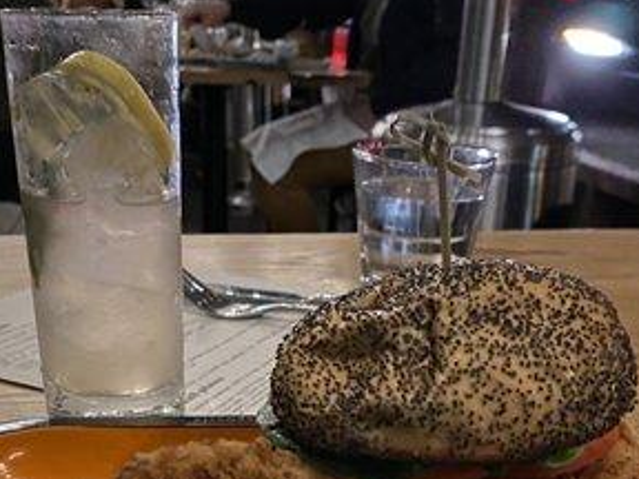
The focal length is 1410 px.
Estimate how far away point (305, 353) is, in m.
0.402
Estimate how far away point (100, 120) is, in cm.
51.8
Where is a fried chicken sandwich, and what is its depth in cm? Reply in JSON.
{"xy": [424, 471], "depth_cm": 39.0}
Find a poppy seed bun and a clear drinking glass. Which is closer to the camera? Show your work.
Poppy seed bun: pixel (458, 367), depth ≈ 38.5 cm
Clear drinking glass: pixel (100, 205), depth ≈ 53.8 cm
Comparison: 38.5 < 53.8
Closer to the camera: poppy seed bun
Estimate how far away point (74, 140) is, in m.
0.525
